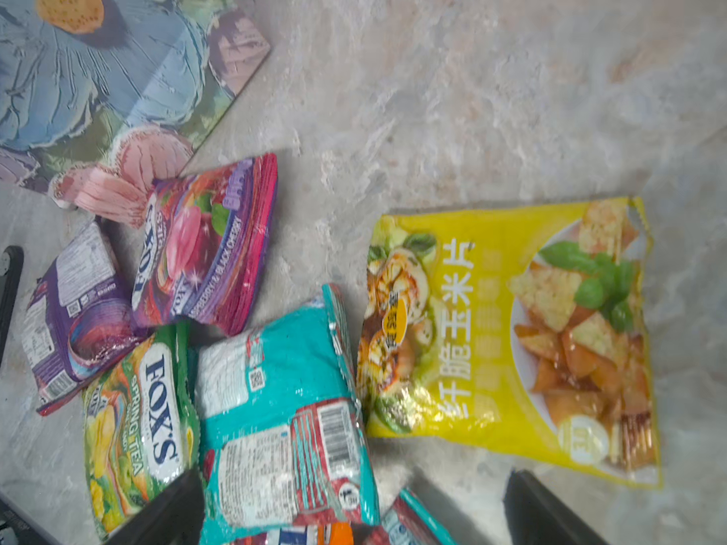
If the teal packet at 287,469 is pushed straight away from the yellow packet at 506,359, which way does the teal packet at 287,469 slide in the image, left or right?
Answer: left
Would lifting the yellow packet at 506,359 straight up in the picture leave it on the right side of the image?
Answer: yes
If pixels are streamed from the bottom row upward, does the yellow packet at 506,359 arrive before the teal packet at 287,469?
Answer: no
